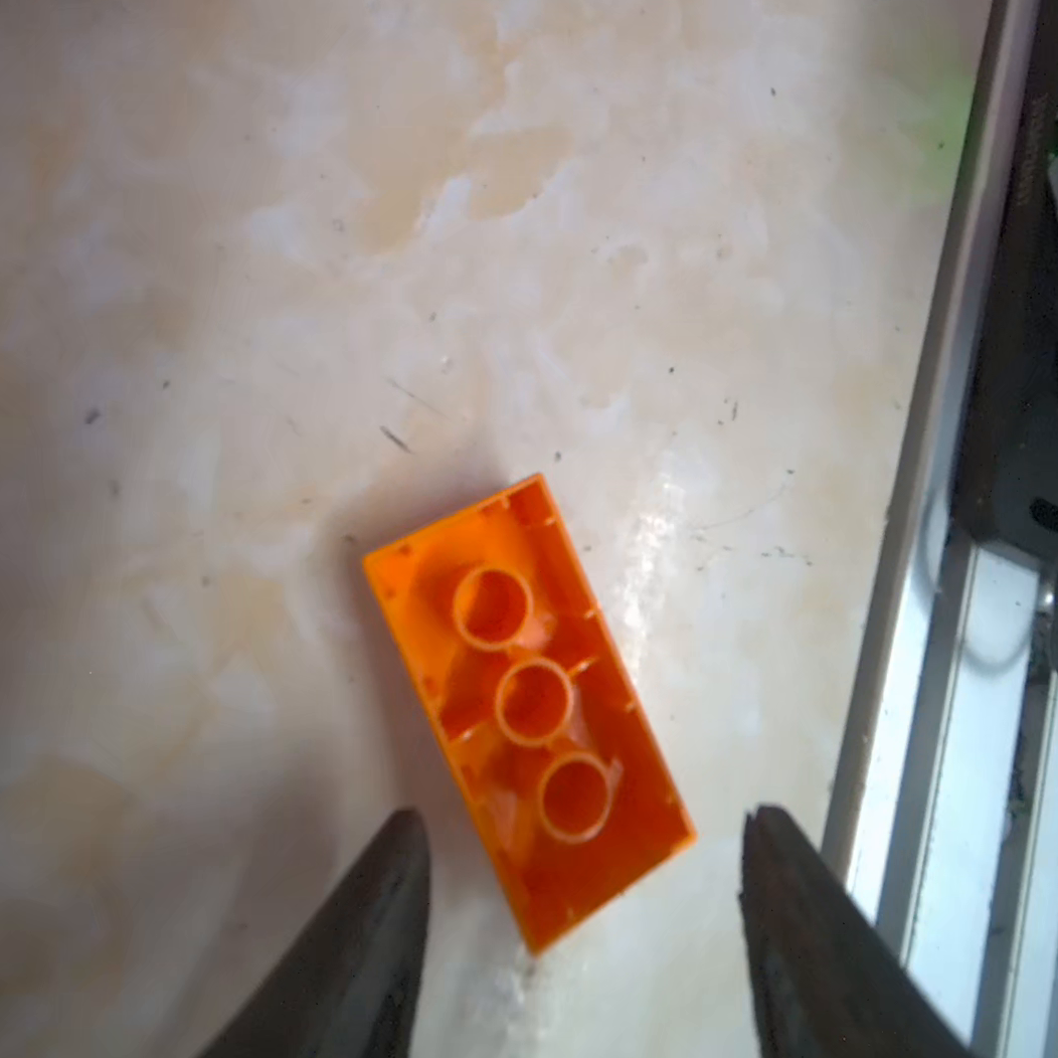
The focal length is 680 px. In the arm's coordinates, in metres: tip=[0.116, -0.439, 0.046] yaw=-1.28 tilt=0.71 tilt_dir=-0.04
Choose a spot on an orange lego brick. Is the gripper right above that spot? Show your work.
Orange lego brick: at (483, 590)
Going straight down, the gripper lands at: (557, 816)
Gap right in the picture ≈ -0.012 m
Gap up in the picture ≈ 0.034 m
Picture right, in the arm's axes = (cos(yaw), sin(yaw)) = (cos(-1.28), sin(-1.28)) = (0.287, -0.958)
Picture up, in the arm's axes = (-sin(yaw), cos(yaw)) = (0.958, 0.287)
Move = gap right · picture right + gap up · picture up = -0.012 · (0.287, -0.958) + 0.034 · (0.958, 0.287) = (0.029, 0.021) m
Goal = tip + move = (0.116, -0.439) + (0.029, 0.021) = (0.145, -0.418) m
Length of the move = √(0.029² + 0.021²) = 0.036 m
Lined up (within 0.02 m)? 0.036 ≥ 0.02, so no
